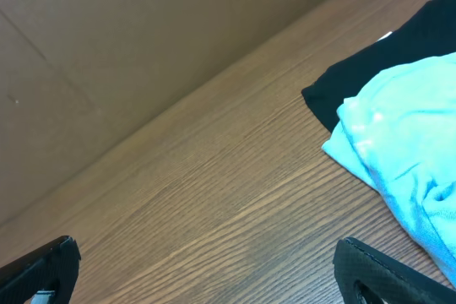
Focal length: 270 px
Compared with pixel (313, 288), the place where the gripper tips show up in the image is higher.
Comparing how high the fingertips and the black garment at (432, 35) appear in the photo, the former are lower.
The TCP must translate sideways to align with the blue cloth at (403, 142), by 0.17 m to the right.
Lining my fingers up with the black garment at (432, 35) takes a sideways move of 0.28 m to the right.
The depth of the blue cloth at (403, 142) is 0.23 m.
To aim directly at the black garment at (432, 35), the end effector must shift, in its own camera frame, up.
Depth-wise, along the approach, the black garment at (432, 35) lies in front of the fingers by 0.30 m.
